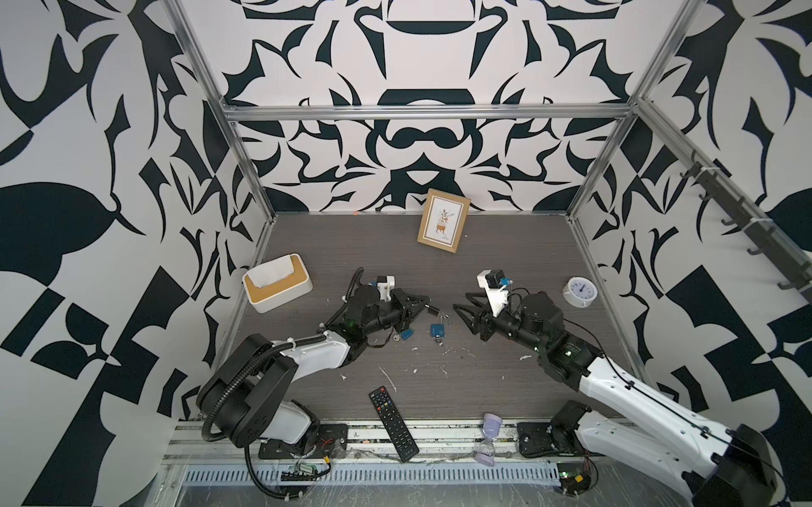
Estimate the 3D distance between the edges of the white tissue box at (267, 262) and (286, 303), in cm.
14.0
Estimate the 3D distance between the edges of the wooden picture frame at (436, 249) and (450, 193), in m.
0.198
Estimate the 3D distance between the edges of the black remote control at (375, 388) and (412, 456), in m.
0.172
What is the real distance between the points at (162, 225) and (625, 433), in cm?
104.3
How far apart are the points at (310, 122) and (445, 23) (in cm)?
47.4
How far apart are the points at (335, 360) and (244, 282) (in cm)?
50.6
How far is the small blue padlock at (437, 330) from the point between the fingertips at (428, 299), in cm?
15.0
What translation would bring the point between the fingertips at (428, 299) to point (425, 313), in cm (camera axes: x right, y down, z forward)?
0.1, 6.5, 13.7
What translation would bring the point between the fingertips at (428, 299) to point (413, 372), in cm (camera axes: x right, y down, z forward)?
-3.6, 20.4, 3.7
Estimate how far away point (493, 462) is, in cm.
70.8
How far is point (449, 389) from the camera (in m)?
0.839
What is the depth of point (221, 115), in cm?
94.3
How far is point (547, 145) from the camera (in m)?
1.068
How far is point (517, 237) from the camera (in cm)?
121.7
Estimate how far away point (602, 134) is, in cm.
103.6
